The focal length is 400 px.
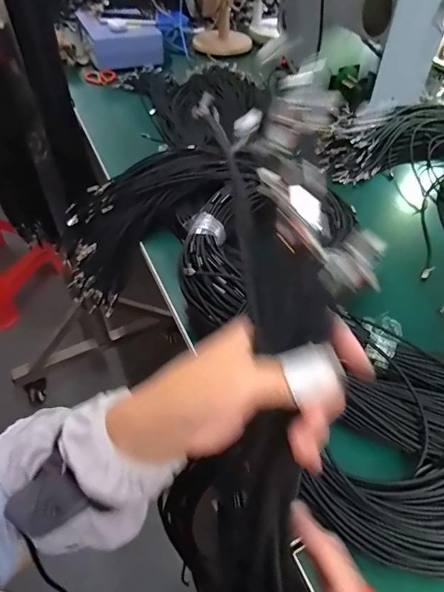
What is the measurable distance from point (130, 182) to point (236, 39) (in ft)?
3.02

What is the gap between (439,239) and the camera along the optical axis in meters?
0.68

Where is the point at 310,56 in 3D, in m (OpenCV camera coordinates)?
(0.226, -0.609, 1.019)

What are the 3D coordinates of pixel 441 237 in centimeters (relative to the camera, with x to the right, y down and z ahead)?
(38.2, -10.2, 68.7)

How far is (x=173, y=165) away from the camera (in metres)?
0.67

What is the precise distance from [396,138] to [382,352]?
56.9 centimetres

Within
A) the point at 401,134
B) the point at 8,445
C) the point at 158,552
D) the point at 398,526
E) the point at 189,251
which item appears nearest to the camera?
the point at 8,445

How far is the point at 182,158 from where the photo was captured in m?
0.68

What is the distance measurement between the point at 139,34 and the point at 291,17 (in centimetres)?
42.9

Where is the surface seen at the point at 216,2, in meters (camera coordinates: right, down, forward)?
(-0.015, -0.831, 1.140)

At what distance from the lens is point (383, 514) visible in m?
0.37

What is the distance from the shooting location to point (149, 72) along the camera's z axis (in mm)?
1107

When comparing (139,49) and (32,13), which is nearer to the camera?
(32,13)

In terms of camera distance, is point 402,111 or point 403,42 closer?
point 403,42

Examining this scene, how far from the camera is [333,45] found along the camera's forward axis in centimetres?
100.3

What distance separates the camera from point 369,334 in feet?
1.59

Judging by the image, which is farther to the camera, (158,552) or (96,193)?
(158,552)

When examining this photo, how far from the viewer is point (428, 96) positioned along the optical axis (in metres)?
0.96

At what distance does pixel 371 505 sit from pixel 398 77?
859 millimetres

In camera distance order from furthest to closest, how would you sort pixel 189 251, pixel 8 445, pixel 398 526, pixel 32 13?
pixel 32 13, pixel 189 251, pixel 398 526, pixel 8 445

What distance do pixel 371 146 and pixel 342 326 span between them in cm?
72.1

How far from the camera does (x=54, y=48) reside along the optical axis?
0.81 metres

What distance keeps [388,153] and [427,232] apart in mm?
221
